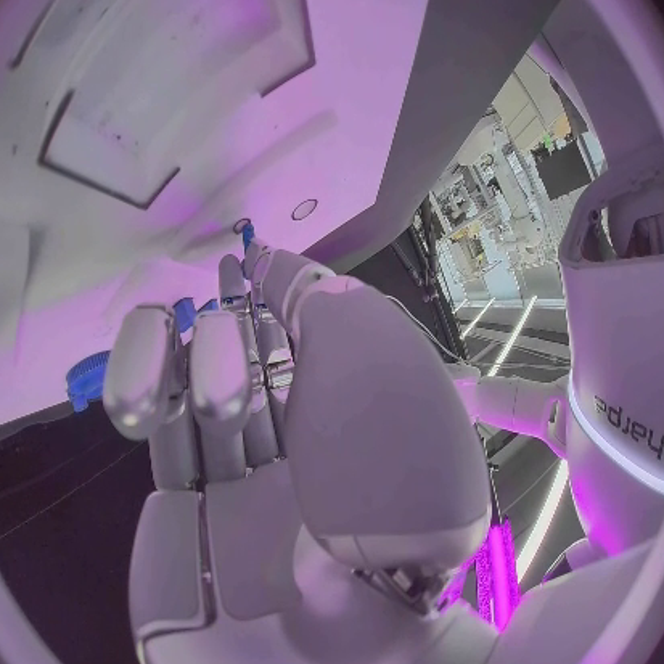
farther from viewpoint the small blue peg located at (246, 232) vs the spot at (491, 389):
spot at (491, 389)
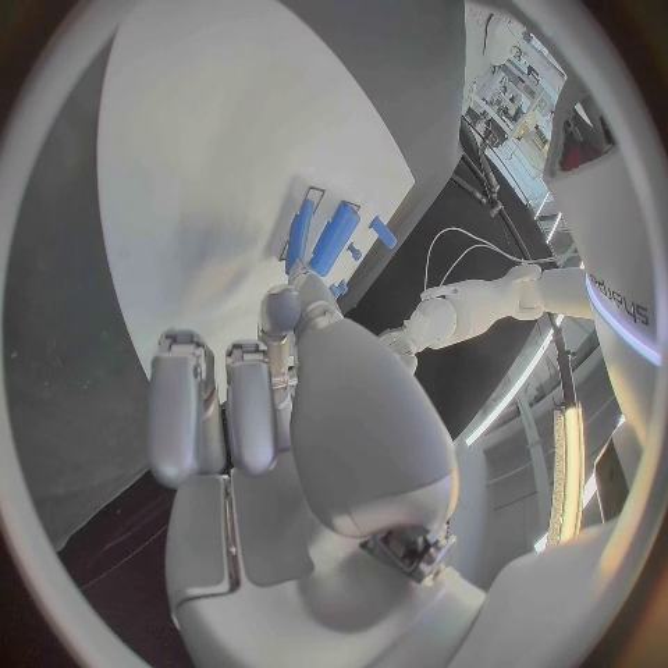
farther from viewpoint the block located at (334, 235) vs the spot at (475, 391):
spot at (475, 391)
